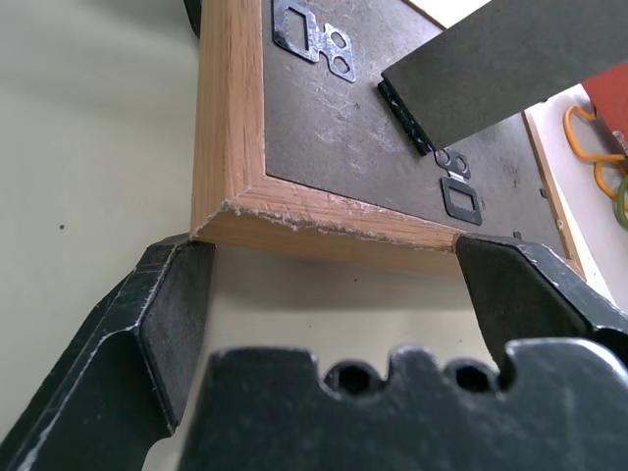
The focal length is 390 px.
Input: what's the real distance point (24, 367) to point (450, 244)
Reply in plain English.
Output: Around 4.0 inches, point to point.
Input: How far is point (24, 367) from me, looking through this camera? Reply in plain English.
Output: The camera is 3.0 inches from point (24, 367).
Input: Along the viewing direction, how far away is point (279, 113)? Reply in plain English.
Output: Roughly 3.8 inches.
